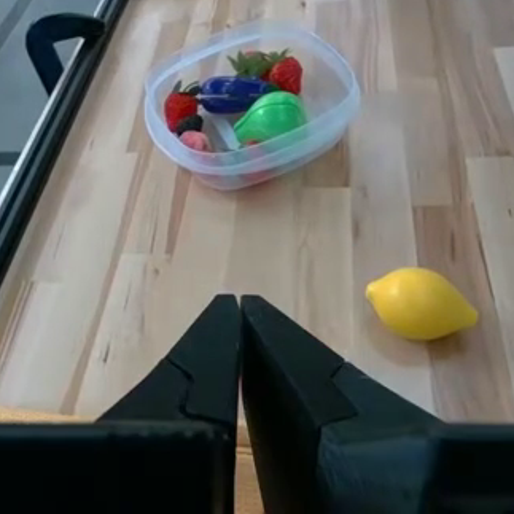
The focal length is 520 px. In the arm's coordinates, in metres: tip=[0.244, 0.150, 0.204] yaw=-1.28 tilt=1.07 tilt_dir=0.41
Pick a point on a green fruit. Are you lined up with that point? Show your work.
Green fruit: at (276, 115)
Spot straight below the gripper: below the picture
Offset right in the picture ≈ 0.015 m
Offset up in the picture ≈ 0.293 m
Picture right, in the arm's axes = (cos(yaw), sin(yaw)) = (cos(-1.28), sin(-1.28)) = (0.287, -0.958)
Picture up, in the arm's axes = (-sin(yaw), cos(yaw)) = (0.958, 0.287)
Move = offset right × picture right + offset up × picture up = 0.015 × (0.287, -0.958) + 0.293 × (0.958, 0.287) = (0.285, 0.070) m
New position = tip + move = (0.244, 0.150) + (0.285, 0.070) = (0.529, 0.220) m
Length of the move = √(0.285² + 0.070²) = 0.293 m
Lined up (within 0.02 m)? 0.293 ≥ 0.02, so no
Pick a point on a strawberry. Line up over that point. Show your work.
Strawberry: at (180, 102)
Spot straight below the gripper: below the picture
Offset right in the picture ≈ -0.072 m
Offset up in the picture ≈ 0.359 m
Picture right, in the arm's axes = (cos(yaw), sin(yaw)) = (cos(-1.28), sin(-1.28)) = (0.287, -0.958)
Picture up, in the arm's axes = (-sin(yaw), cos(yaw)) = (0.958, 0.287)
Move = offset right × picture right + offset up × picture up = -0.072 × (0.287, -0.958) + 0.359 × (0.958, 0.287) = (0.323, 0.172) m
New position = tip + move = (0.244, 0.150) + (0.323, 0.172) = (0.567, 0.322) m
Length of the move = √(0.323² + 0.172²) = 0.366 m
Lined up before moving (within 0.02 m)? 0.366 ≥ 0.02, so no
